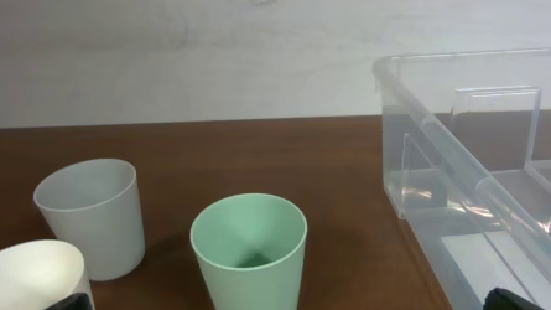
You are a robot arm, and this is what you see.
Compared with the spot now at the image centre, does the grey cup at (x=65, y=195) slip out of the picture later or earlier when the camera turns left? later
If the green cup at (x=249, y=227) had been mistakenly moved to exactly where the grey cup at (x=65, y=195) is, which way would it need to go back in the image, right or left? right
